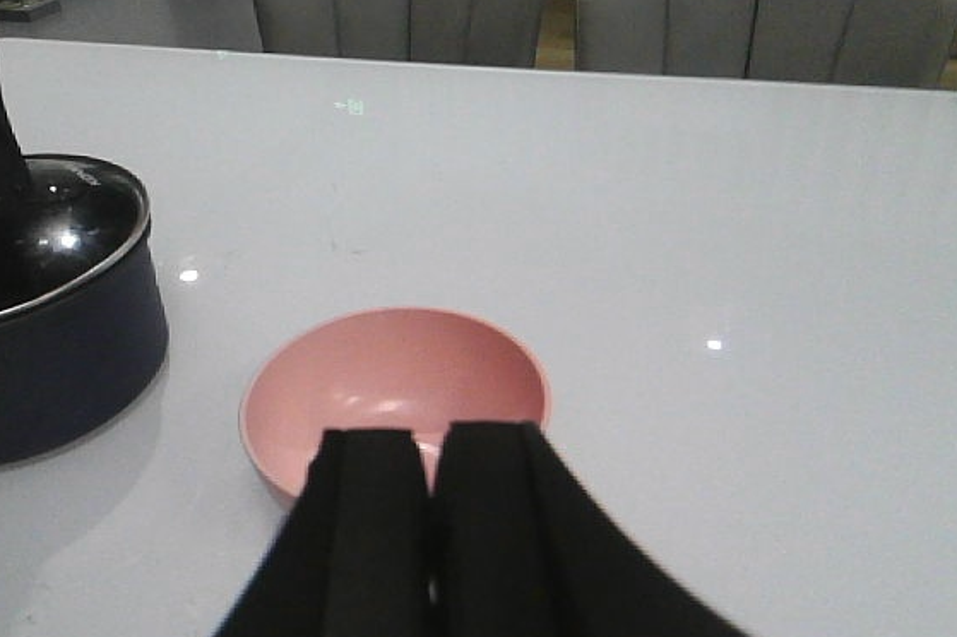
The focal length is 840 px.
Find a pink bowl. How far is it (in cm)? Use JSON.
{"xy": [401, 372], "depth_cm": 42.4}
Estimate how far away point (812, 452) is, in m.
0.406
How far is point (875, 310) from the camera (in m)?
0.502
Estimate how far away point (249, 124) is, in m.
0.808
